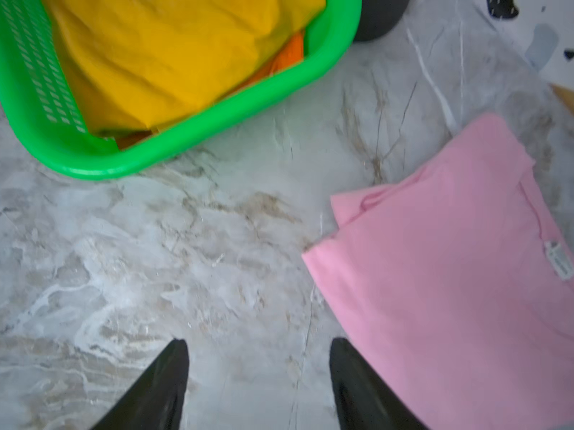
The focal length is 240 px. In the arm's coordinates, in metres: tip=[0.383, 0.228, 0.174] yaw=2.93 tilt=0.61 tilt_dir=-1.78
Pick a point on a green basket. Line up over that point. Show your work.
Green basket: at (10, 24)
Going straight down, the gripper lands at: (261, 289)
Offset right in the image ≈ -0.189 m
Offset up in the image ≈ 0.191 m
Image right, in the arm's axes = (cos(yaw), sin(yaw)) = (cos(2.93), sin(2.93)) = (-0.978, 0.210)
Image up, in the arm's axes = (-sin(yaw), cos(yaw)) = (-0.210, -0.978)
Move = offset right · image right + offset up · image up = -0.189 · (-0.978, 0.210) + 0.191 · (-0.210, -0.978) = (0.145, -0.226) m
Target = tip + move = (0.383, 0.228) + (0.145, -0.226) = (0.528, 0.002) m
Distance to move = √(0.145² + (-0.226)²) = 0.269 m
Already lined up (within 0.02 m)? 0.269 ≥ 0.02, so no
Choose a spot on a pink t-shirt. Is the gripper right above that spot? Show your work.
Pink t-shirt: at (484, 338)
Going straight down, the gripper lands at: (261, 289)
Offset right in the image ≈ 0.227 m
Offset up in the image ≈ -0.042 m
Image right, in the arm's axes = (cos(yaw), sin(yaw)) = (cos(2.93), sin(2.93)) = (-0.978, 0.210)
Image up, in the arm's axes = (-sin(yaw), cos(yaw)) = (-0.210, -0.978)
Move = offset right · image right + offset up · image up = 0.227 · (-0.978, 0.210) + (-0.042) · (-0.210, -0.978) = (-0.213, 0.089) m
Target = tip + move = (0.383, 0.228) + (-0.213, 0.089) = (0.170, 0.317) m
Distance to move = √((-0.213)² + 0.089²) = 0.231 m
Lined up (within 0.02 m)? 0.231 ≥ 0.02, so no
